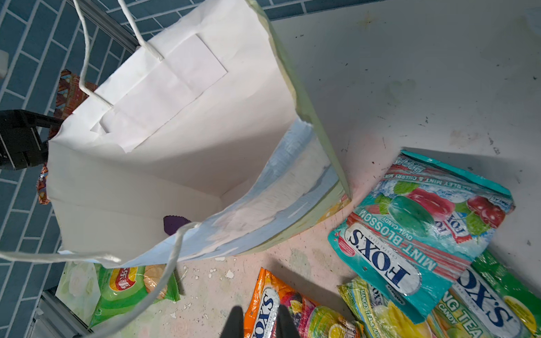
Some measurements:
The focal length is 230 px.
measured depth of point (234, 245)	191 mm.
point (189, 39) distance from viewpoint	170 mm.
more distant of point (117, 97) / point (55, 294)	Point (55, 294).
